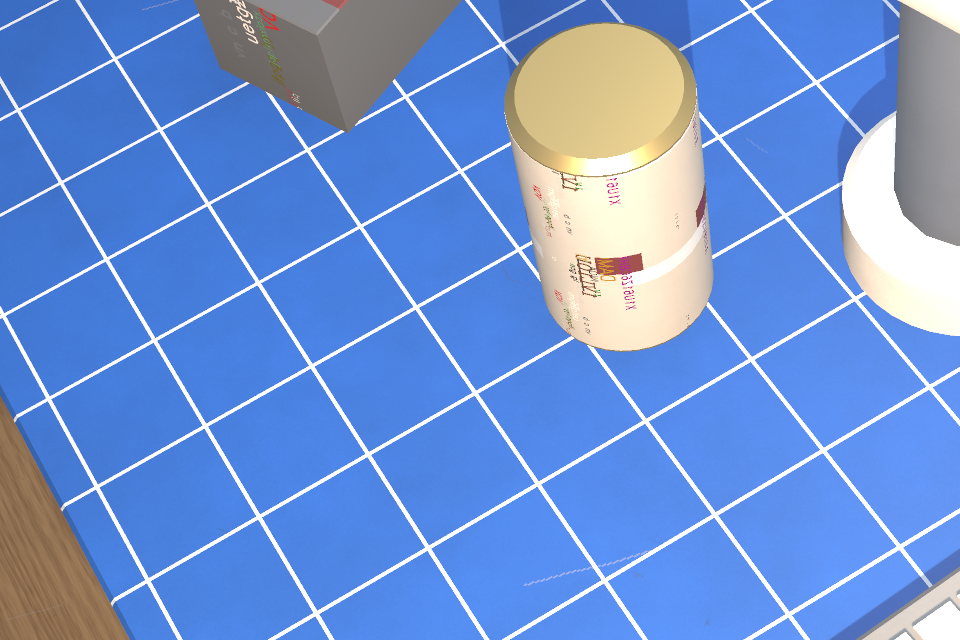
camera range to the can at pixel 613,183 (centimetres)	72.9
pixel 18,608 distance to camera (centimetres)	173.8
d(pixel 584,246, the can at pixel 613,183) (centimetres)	4.1
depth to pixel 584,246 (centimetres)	76.4
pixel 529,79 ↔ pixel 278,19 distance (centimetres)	15.0
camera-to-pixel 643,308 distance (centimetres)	79.7
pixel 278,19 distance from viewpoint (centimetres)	85.6
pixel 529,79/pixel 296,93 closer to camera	pixel 529,79
